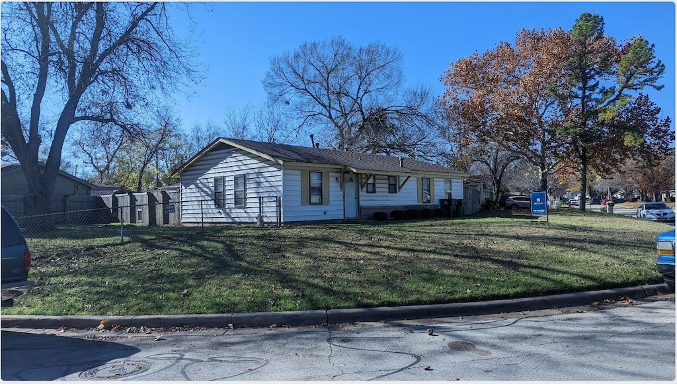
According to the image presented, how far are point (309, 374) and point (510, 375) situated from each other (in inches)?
77.3

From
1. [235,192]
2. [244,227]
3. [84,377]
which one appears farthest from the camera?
[235,192]

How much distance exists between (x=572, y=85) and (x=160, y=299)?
32284mm

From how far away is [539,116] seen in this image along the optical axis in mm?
32219

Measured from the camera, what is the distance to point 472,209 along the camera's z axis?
2977 centimetres

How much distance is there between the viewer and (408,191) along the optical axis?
78.6ft

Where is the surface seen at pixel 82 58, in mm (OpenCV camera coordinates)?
(-8988, -4674, 16062)

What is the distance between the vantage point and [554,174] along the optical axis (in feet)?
124

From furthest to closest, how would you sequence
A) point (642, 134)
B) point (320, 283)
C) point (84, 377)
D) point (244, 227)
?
point (642, 134) → point (244, 227) → point (320, 283) → point (84, 377)

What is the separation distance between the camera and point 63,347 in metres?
5.85

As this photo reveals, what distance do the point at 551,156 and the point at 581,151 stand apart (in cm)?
214

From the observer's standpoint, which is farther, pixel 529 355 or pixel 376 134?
pixel 376 134

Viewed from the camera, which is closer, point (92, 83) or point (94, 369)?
point (94, 369)

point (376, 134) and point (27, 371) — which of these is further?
point (376, 134)

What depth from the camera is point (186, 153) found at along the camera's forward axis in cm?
4903

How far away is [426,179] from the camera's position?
25344 mm

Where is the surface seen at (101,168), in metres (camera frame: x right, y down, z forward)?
(-26.29, -2.60, 50.78)

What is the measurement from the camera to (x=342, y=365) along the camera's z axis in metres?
4.82

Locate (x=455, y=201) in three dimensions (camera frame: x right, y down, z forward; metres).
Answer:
(6.64, 0.54, 25.89)

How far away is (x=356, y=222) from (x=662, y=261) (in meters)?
11.8

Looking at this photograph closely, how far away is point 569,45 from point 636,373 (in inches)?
1268

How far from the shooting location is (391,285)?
800 cm

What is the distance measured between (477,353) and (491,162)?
42.9 m
